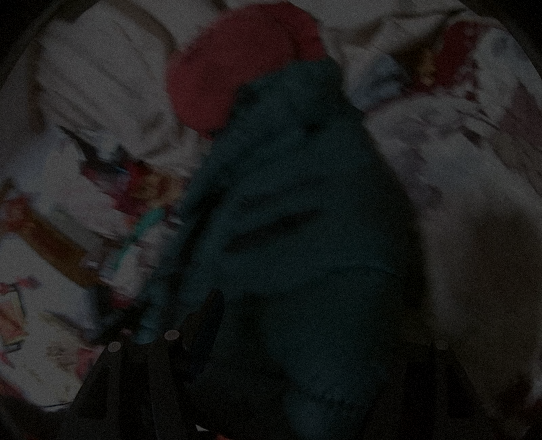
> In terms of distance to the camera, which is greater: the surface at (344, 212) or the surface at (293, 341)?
surface at (344, 212)
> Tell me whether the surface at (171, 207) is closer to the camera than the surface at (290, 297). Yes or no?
No
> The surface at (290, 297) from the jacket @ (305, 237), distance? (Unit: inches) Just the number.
1.6
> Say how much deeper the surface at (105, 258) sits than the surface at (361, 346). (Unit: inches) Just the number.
48.3
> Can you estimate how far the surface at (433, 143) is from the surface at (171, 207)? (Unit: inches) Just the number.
33.4
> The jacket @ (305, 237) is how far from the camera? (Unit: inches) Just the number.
5.4
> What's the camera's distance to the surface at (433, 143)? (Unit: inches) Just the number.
4.6
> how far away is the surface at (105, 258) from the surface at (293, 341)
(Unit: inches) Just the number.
71.8
